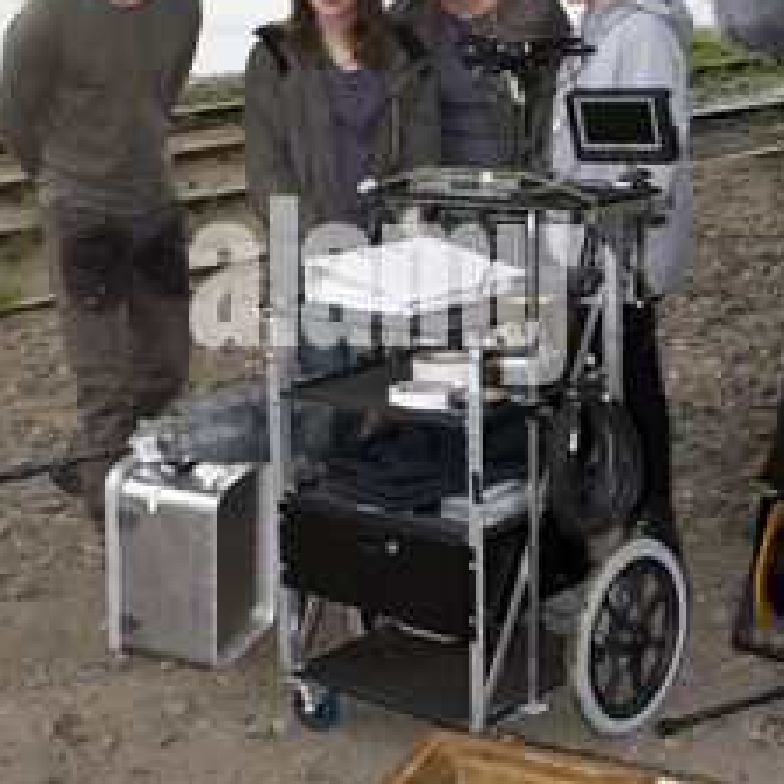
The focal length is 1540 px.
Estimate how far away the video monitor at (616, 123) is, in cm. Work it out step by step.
Edges: (570, 129), (676, 129)
Real size ≈ 25.4 cm
Size in the image = 676 - 570 = 106 px
Depth = focal length · real size / size in the image = 1540 · 25.4 / 106 = 369.0 cm
